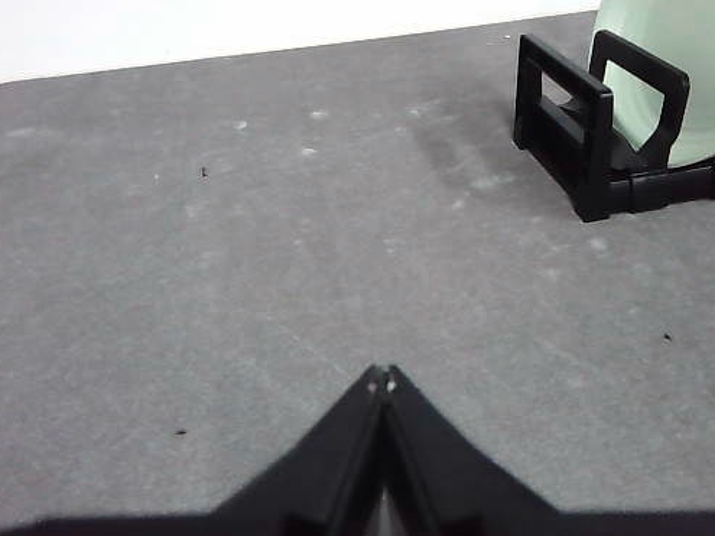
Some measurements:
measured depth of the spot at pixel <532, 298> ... 0.33 m
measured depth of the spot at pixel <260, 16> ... 0.70 m
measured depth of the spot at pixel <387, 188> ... 0.43 m
